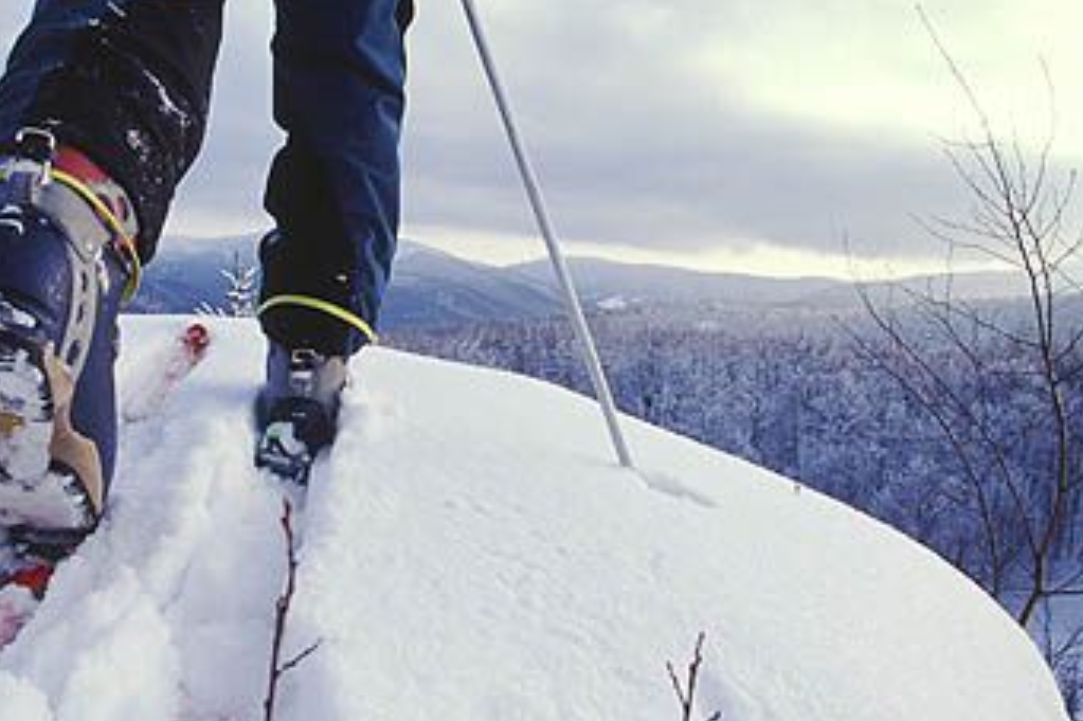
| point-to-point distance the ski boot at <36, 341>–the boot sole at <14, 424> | 70mm |
